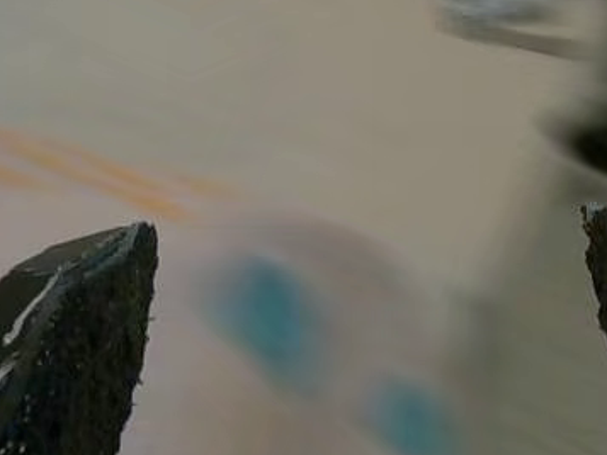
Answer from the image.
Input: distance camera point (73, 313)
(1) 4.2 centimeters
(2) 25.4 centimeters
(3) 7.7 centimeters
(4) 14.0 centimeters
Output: (3)
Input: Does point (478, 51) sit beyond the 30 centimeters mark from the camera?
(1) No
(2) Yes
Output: (2)
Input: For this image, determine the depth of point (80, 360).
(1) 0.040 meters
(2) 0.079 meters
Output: (2)
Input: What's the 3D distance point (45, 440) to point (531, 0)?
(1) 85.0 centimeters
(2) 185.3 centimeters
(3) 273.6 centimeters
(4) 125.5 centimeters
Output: (1)
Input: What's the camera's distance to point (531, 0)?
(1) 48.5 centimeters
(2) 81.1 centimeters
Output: (2)
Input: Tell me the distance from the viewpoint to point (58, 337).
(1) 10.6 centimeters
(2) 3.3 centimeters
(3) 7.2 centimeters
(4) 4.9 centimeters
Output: (3)
